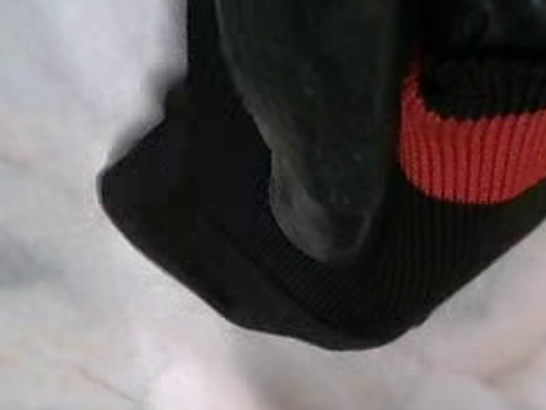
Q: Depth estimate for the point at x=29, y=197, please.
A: The depth at the point at x=29, y=197 is 75.7 cm.
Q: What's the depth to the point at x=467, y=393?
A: The distance from the camera to the point at x=467, y=393 is 83.4 cm.
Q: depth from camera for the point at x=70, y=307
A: The camera sees the point at x=70, y=307 at a depth of 79.0 cm.
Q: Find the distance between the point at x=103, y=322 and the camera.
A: From the lens, the point at x=103, y=322 is about 79.5 cm away.
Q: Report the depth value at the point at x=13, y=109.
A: The distance from the camera to the point at x=13, y=109 is 73.4 cm.
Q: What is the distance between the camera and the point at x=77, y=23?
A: The point at x=77, y=23 appears at a camera distance of 71.4 cm.
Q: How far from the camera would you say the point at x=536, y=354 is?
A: In camera coordinates, the point at x=536, y=354 has a depth of 82.2 cm.
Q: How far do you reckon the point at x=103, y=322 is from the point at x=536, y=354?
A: Measured in 3D, the distance from the point at x=103, y=322 to the point at x=536, y=354 is 50.5 cm.
